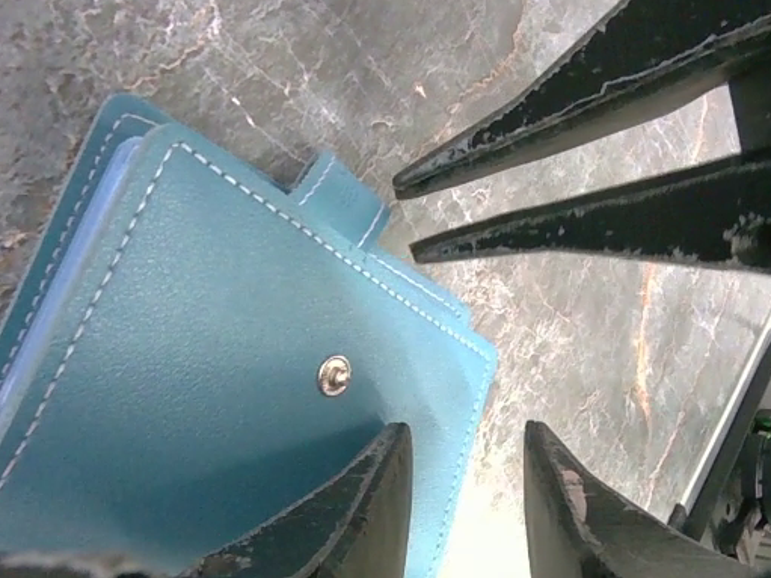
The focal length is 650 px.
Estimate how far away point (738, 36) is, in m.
0.094
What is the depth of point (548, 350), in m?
0.228
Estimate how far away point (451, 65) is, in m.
0.189
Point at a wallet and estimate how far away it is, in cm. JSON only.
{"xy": [219, 343], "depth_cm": 11.5}
